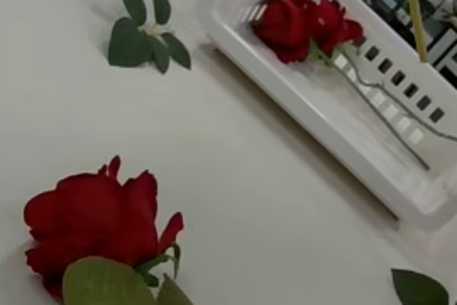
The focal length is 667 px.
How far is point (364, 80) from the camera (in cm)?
94.4
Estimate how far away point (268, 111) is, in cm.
74.7
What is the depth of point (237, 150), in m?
0.631
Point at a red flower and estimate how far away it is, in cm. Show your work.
Position in the image: (94, 218)
Opposite edges: (27, 253), (156, 199)
Apparent size = √((156 - 27)² + (253 - 199)²) = 140 px
True size ≈ 7.8 cm
Distance from the camera = focal length × true size / apparent size = 667 × 7.8 / 140 = 37.2 cm
